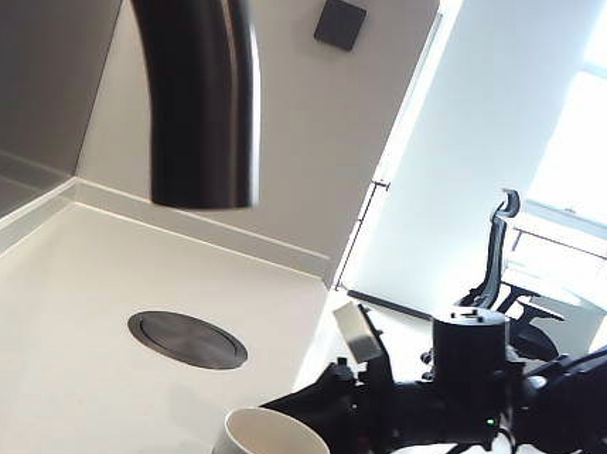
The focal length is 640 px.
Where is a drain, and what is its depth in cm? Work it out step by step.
Pixel: (186, 338)
Opposite edges: (129, 320), (245, 359)
Apparent size = sqrt((245 - 129)^2 + (359 - 320)^2) = 122 px
Real size: about 16.6 cm
Distance = focal length * real size / apparent size = 640 * 16.6 / 122 = 87.1 cm
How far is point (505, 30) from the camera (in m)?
4.147
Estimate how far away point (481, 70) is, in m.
4.204
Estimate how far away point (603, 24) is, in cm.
419.8
